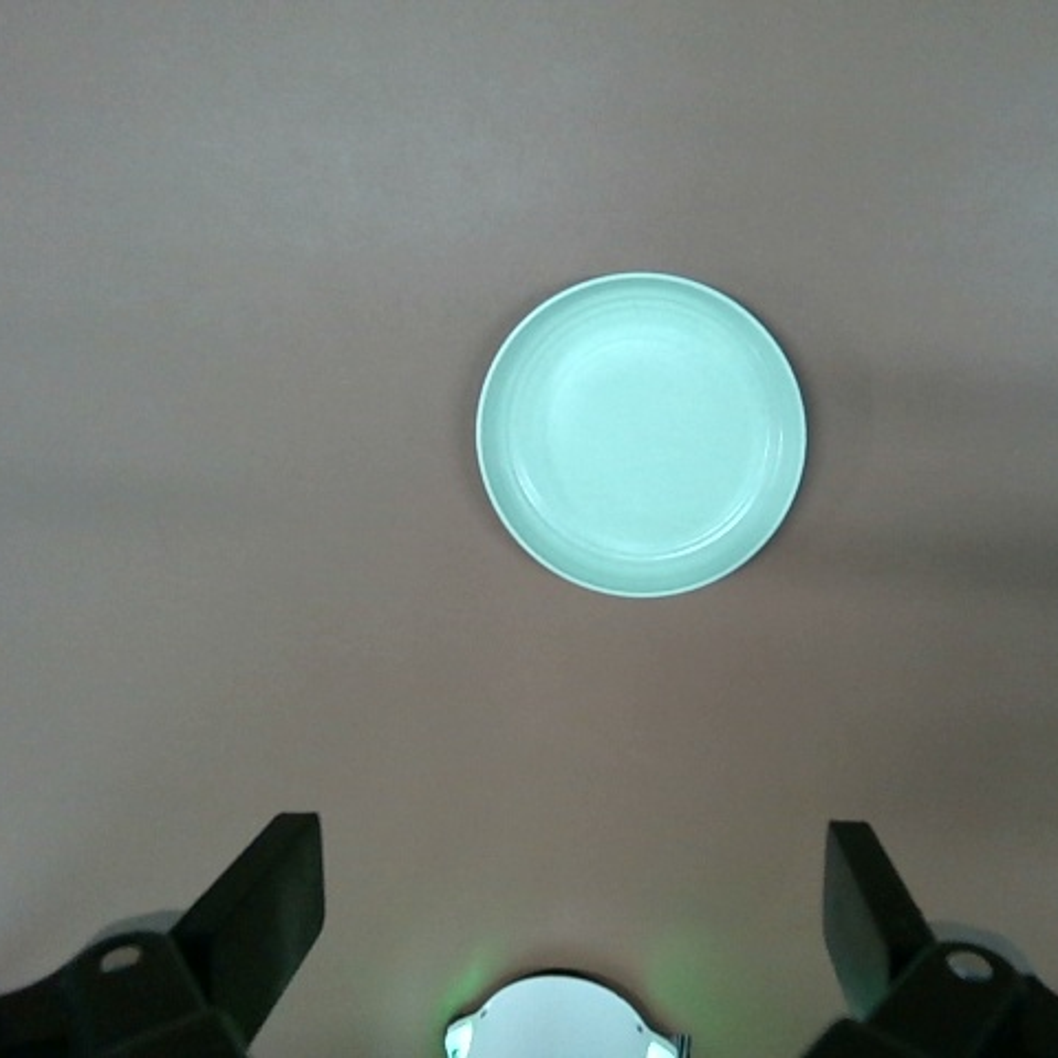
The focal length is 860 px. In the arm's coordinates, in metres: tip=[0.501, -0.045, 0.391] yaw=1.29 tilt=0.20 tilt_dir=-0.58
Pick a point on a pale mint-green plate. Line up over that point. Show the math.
Pale mint-green plate: at (640, 413)
Where the gripper would land: (650, 461)
Offset right in the image ≈ -0.005 m
Offset up in the image ≈ 0.031 m
Image right, in the arm's axes = (cos(yaw), sin(yaw)) = (cos(1.29), sin(1.29)) = (0.277, 0.961)
Image up, in the arm's axes = (-sin(yaw), cos(yaw)) = (-0.961, 0.277)
Move = offset right · image right + offset up · image up = -0.005 · (0.277, 0.961) + 0.031 · (-0.961, 0.277) = (-0.031, 0.004) m
Target = tip + move = (0.501, -0.045) + (-0.031, 0.004) = (0.470, -0.041) m
Distance to move = √((-0.031)² + 0.004²) = 0.031 m
Lined up before the move (within 0.02 m)? 0.031 ≥ 0.02, so no
